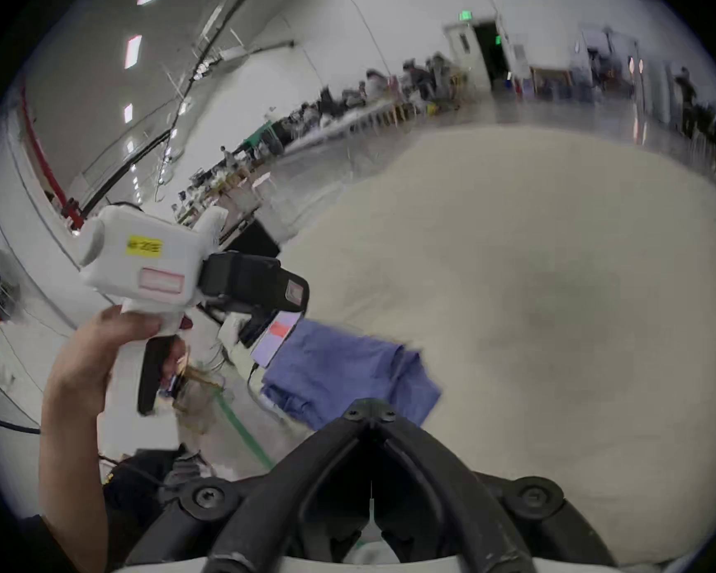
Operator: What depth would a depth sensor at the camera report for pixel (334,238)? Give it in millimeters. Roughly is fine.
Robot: 726 millimetres
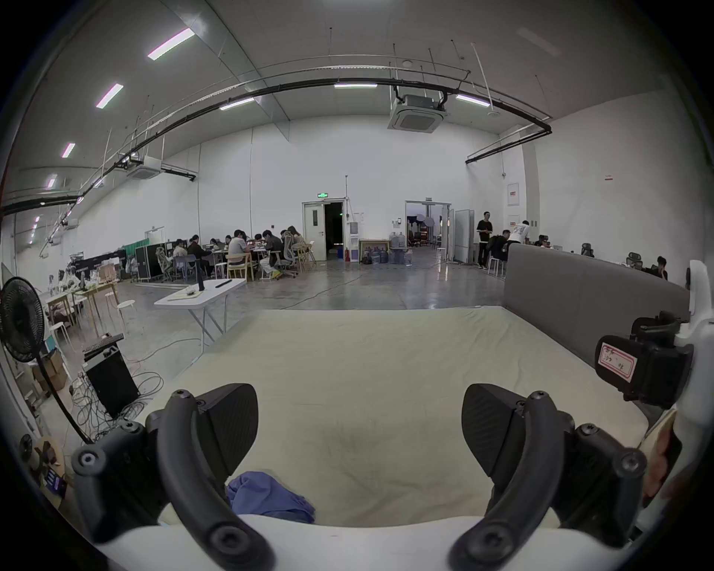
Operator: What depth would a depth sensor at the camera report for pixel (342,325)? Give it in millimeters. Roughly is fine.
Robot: 1287 millimetres
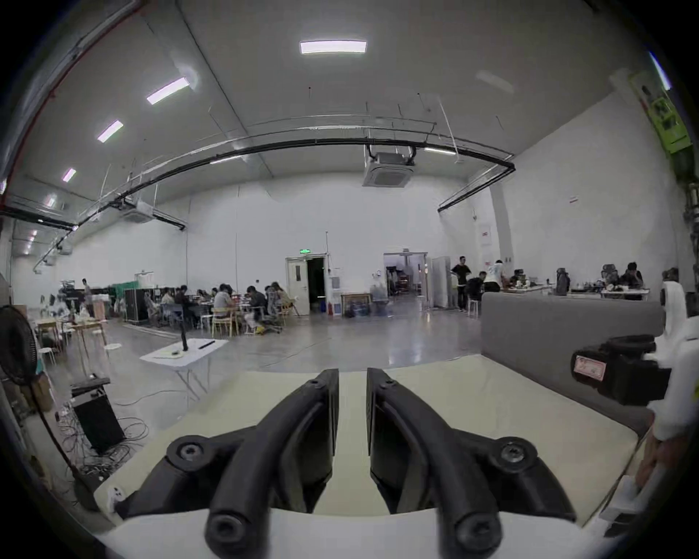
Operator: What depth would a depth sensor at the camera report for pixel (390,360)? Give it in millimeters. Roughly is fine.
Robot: 2904 millimetres
